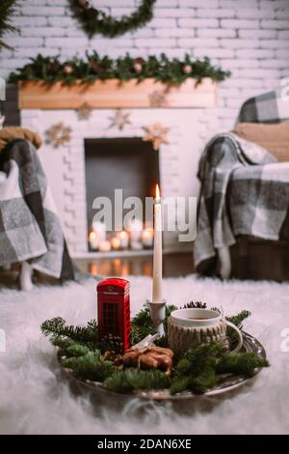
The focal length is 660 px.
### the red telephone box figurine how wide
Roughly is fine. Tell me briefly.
The red telephone box figurine is approximately 56 mm in width.

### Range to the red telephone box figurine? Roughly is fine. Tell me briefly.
In camera coordinates, the red telephone box figurine has a depth of 1166 mm.

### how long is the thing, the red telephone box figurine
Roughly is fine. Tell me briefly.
The longest visible dimension of the red telephone box figurine is 131 mm.

